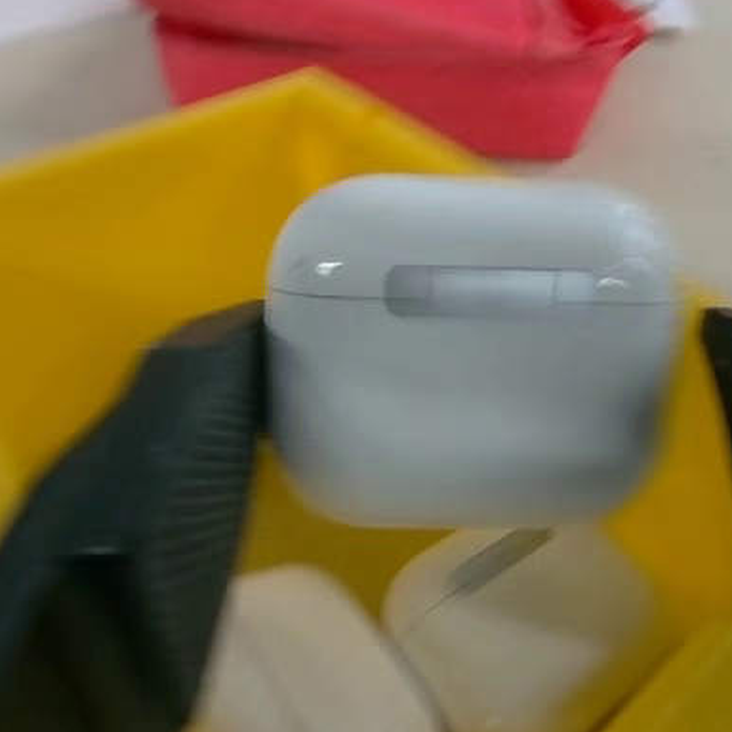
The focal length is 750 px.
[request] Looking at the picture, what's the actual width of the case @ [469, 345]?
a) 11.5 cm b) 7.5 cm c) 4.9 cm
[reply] c
